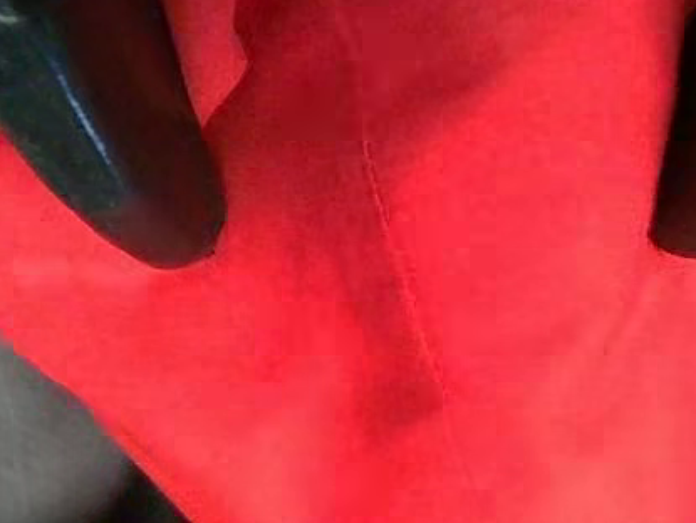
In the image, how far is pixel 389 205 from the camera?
0.280 feet

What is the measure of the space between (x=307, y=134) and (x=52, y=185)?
3.1 centimetres

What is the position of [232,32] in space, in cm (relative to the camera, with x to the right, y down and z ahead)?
(-1.4, -2.7, 8.1)

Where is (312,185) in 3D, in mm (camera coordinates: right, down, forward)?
(-5, -10, 90)

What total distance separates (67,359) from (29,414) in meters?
0.098

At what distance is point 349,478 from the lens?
11.2 cm

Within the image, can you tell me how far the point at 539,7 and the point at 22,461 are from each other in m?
0.191

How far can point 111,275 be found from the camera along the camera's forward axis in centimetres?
10.6

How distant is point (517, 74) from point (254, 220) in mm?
42

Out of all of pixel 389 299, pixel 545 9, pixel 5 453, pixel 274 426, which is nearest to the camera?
pixel 545 9

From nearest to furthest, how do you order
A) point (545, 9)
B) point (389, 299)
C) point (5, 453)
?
point (545, 9)
point (389, 299)
point (5, 453)

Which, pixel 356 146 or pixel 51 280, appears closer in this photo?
pixel 356 146

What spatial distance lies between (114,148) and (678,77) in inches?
2.53

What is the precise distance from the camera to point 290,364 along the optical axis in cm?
10.8

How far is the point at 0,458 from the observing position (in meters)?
0.194

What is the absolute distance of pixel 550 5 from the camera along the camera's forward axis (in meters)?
0.072

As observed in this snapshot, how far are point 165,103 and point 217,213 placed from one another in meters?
0.020

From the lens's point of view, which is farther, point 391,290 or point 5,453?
point 5,453

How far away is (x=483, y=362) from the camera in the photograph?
0.092 m

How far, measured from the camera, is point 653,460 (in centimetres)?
11.3

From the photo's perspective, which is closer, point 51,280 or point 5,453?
point 51,280

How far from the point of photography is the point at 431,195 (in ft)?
0.271

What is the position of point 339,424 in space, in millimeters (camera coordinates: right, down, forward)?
(-1, 27, 109)
